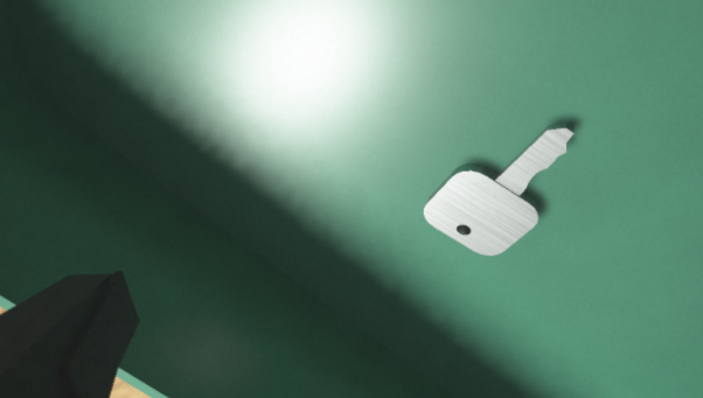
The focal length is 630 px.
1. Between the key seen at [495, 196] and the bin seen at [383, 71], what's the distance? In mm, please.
approximately 41mm
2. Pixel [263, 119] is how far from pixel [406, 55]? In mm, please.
approximately 45mm
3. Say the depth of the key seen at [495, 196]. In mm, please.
approximately 149mm
